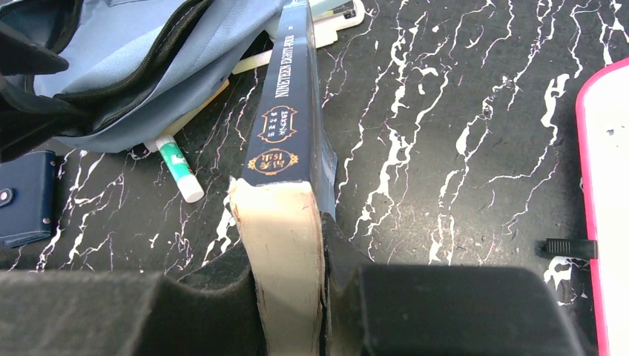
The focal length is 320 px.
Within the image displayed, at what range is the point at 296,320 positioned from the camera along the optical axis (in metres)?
0.084

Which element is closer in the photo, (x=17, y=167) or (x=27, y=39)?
(x=27, y=39)

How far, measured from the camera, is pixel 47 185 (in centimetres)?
37.9

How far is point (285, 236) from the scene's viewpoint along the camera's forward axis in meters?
0.069

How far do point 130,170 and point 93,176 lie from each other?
53 millimetres

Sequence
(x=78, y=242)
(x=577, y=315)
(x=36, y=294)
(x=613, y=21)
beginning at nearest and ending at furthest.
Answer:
(x=36, y=294)
(x=577, y=315)
(x=613, y=21)
(x=78, y=242)

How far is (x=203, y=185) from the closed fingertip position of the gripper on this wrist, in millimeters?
221

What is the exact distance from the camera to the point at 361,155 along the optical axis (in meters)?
0.307

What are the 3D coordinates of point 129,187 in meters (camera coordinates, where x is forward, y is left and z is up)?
(0.363, 0.211, -0.007)

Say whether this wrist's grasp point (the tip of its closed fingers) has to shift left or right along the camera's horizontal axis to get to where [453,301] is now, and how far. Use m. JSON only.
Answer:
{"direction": "right", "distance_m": 0.021}

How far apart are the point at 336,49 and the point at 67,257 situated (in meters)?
0.380

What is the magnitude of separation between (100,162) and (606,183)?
1.614 ft

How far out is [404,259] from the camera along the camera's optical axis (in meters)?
0.275

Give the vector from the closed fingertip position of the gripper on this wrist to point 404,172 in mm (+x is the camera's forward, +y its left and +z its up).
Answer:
(144, -89, 26)

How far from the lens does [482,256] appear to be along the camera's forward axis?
0.261 metres

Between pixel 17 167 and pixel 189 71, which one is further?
pixel 17 167

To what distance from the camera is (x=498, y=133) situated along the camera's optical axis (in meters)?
0.281

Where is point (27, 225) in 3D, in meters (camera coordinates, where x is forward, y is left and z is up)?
(0.364, 0.329, -0.050)

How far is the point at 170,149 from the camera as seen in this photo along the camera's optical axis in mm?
340

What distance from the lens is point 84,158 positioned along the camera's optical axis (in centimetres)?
39.0

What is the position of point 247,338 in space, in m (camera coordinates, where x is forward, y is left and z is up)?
(0.071, 0.015, -0.035)

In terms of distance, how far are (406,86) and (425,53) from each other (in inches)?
1.53

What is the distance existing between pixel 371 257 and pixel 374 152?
0.319 ft

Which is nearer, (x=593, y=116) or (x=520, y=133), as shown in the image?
(x=593, y=116)

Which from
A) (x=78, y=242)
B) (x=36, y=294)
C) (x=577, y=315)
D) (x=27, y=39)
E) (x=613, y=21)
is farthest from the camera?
(x=78, y=242)

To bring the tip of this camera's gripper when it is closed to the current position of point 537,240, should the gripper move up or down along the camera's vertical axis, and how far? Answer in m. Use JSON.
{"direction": "down", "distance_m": 0.030}

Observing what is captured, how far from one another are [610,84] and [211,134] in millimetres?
355
